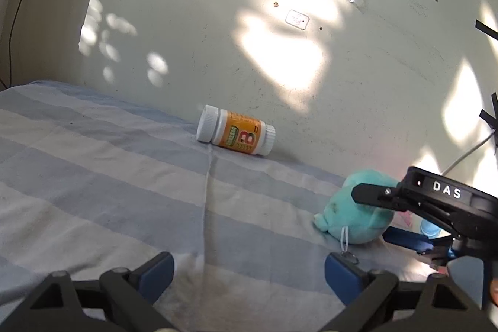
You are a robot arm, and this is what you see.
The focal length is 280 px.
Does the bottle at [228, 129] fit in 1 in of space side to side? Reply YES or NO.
NO
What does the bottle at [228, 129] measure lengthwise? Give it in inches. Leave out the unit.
4.3
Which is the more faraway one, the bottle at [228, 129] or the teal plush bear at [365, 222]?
bottle
